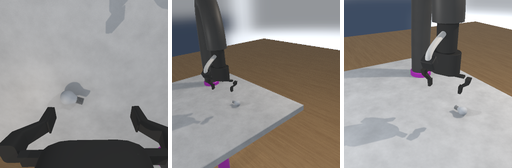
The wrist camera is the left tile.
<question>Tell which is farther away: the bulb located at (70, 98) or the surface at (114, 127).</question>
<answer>the surface at (114, 127)</answer>
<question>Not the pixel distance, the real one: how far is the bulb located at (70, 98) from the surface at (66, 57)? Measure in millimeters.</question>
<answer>approximately 70mm</answer>
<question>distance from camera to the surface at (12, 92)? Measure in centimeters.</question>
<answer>approximately 25cm</answer>
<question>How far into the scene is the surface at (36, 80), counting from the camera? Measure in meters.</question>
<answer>approximately 0.23m</answer>
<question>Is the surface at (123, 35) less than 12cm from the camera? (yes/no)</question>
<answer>no</answer>
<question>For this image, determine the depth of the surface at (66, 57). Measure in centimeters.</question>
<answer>approximately 21cm</answer>
